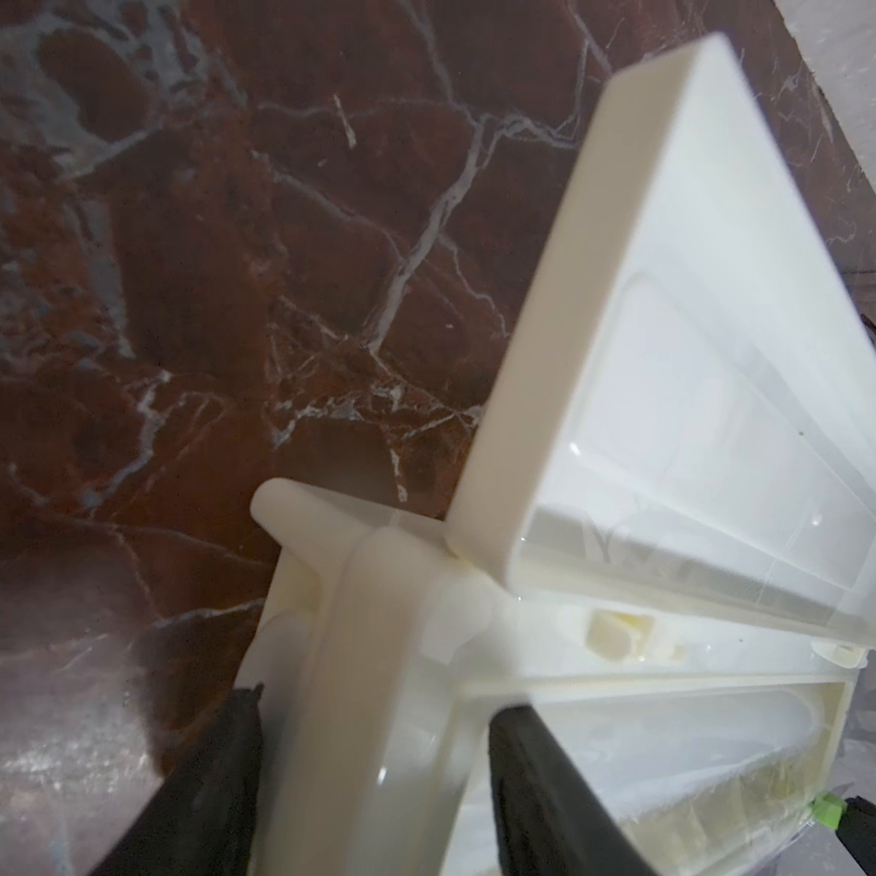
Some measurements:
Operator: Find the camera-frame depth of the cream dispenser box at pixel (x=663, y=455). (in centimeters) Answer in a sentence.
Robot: Relative to the camera, the cream dispenser box at pixel (x=663, y=455) sits at a depth of 11.9 cm.
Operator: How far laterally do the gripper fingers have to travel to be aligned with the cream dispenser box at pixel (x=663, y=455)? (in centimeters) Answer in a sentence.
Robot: For the fingers to line up with the cream dispenser box at pixel (x=663, y=455), the hand should shift 7.0 cm right.
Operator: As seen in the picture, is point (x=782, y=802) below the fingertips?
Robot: Yes.
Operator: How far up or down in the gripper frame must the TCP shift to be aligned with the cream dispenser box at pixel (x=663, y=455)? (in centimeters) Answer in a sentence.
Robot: The gripper's vertical error to the cream dispenser box at pixel (x=663, y=455), expressed in its own frame, is 3.0 cm up.
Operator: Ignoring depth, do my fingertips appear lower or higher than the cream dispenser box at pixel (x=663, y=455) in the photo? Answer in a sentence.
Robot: The fingertips are lower in the photo.
